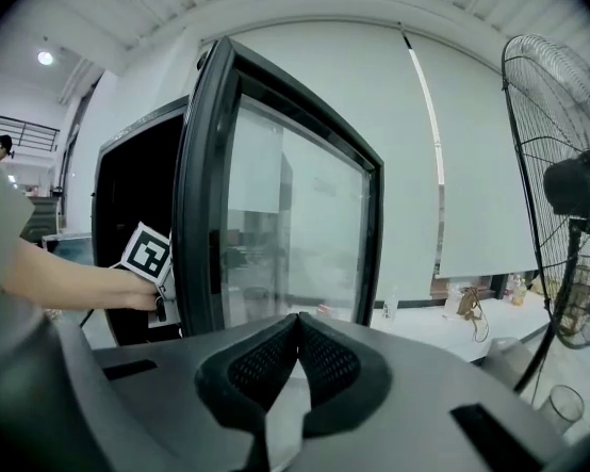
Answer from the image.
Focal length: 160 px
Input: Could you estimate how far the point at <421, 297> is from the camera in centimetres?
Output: Approximately 72.5 cm.
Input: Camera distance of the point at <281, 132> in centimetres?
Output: It's 16.1 cm away.
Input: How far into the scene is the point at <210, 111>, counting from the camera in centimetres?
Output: It's 10.8 cm away.
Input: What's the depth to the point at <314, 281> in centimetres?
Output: Its depth is about 22.9 cm.
